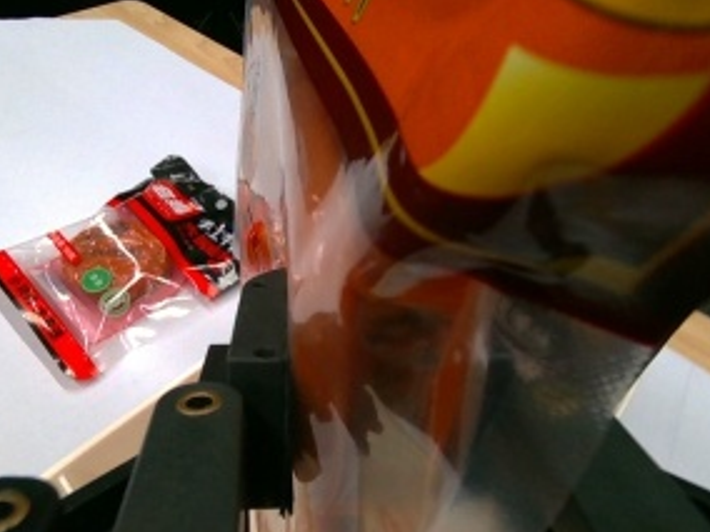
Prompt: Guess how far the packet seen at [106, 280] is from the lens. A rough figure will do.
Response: 31 cm.

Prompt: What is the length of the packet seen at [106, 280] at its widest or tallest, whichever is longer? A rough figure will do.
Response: 15 cm.

